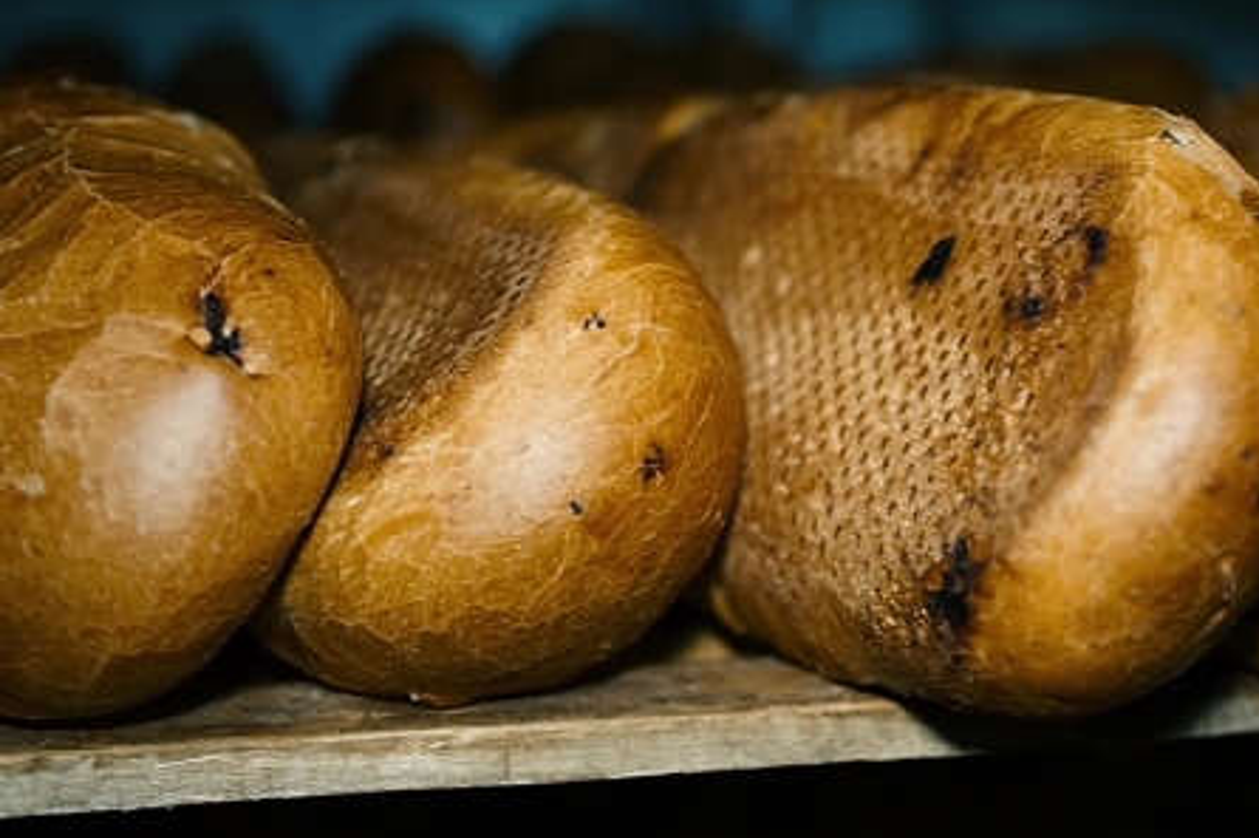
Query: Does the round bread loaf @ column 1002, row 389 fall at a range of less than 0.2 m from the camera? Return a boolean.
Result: false
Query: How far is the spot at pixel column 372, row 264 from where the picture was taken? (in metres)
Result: In camera coordinates, the spot at pixel column 372, row 264 has a depth of 0.618 m.
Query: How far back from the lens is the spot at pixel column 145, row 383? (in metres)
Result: In this image, the depth of the spot at pixel column 145, row 383 is roughly 0.514 m.
